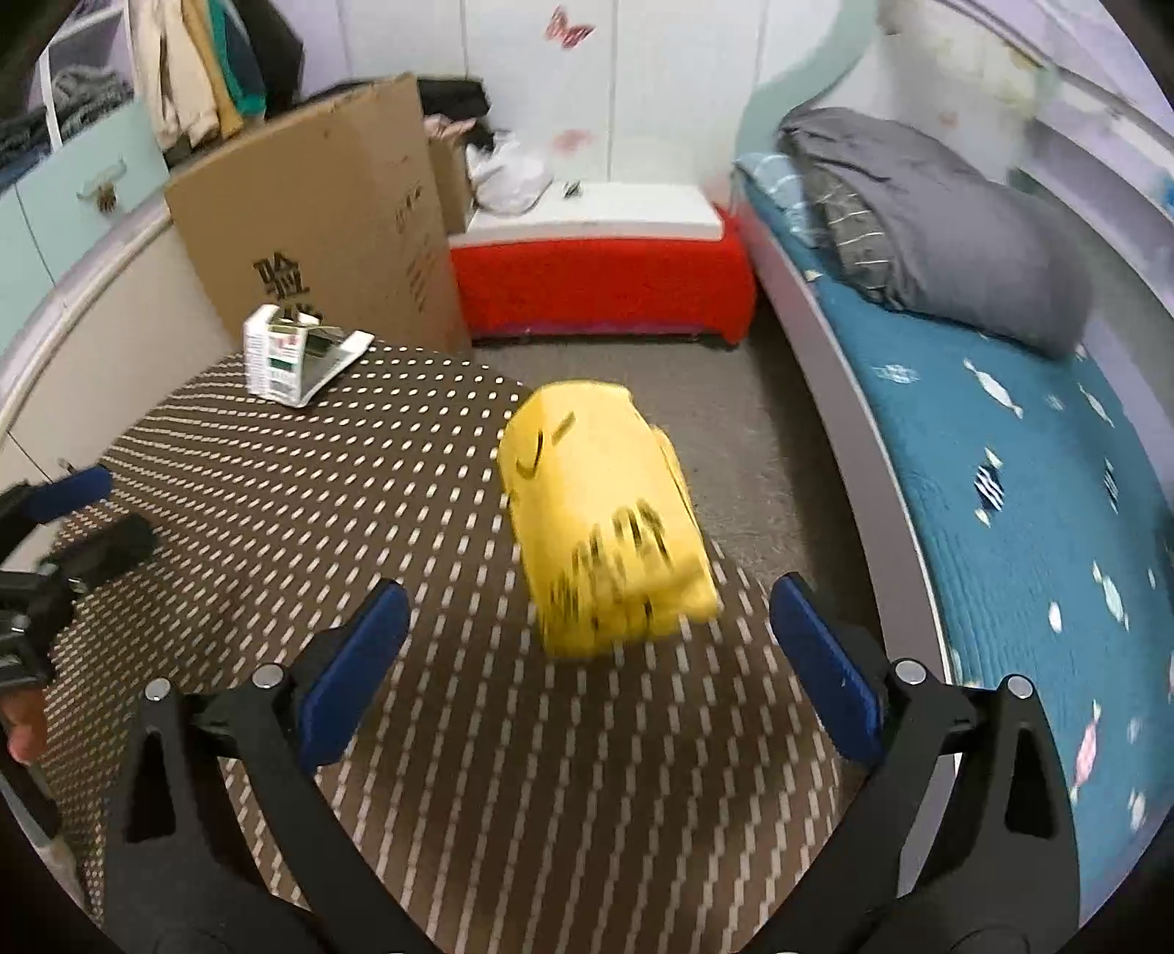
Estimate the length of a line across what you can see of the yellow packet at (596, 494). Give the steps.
Real span ≈ 9.9 cm
Edge pixels: (565, 382), (636, 639)
Apparent span = sqrt((636 - 565)^2 + (639 - 382)^2) = 267 px
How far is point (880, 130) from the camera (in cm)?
80.0
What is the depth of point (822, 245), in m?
0.851
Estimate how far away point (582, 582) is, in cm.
13.1
